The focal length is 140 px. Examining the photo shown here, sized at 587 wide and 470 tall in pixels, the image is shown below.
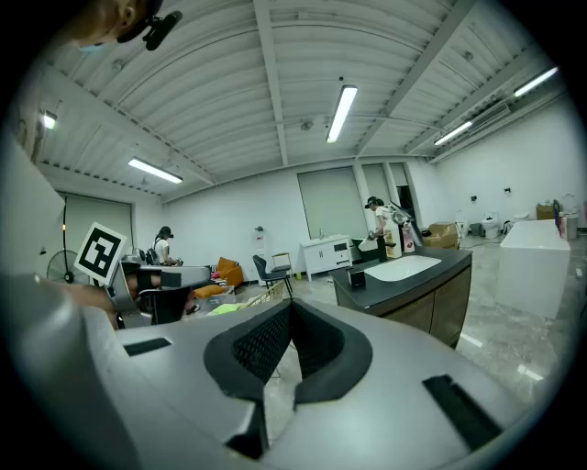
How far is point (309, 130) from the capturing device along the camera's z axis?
227.7 centimetres

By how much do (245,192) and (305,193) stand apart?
5.075 ft

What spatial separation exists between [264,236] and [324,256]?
4.873 feet

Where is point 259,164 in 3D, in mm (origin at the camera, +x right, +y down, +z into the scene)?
(-852, -1682, 3163)

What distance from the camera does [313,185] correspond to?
345.9 cm

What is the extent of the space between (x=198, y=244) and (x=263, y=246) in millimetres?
1890

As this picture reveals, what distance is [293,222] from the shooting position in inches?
131.42

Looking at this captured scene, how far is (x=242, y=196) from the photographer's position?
335.8 cm

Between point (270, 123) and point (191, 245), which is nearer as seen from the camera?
point (270, 123)

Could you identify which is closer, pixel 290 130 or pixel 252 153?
pixel 290 130

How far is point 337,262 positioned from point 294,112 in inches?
112.12

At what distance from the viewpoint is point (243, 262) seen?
3.294 metres

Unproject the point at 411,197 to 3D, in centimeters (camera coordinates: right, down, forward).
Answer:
(358.5, -107.6, 342.2)

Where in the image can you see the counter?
(432,271)

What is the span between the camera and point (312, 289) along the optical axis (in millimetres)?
2370

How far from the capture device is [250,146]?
242.0 centimetres

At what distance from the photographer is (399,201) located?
3.289m

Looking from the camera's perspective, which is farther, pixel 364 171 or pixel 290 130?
pixel 364 171
